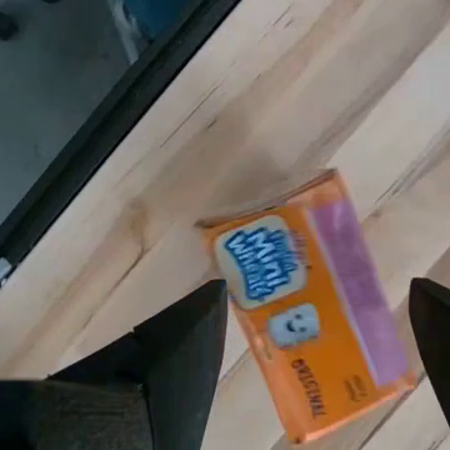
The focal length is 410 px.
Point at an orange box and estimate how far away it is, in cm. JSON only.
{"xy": [286, 248], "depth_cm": 11.3}
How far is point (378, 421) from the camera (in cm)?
25.1
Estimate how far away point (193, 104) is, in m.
0.230
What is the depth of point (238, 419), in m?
0.247
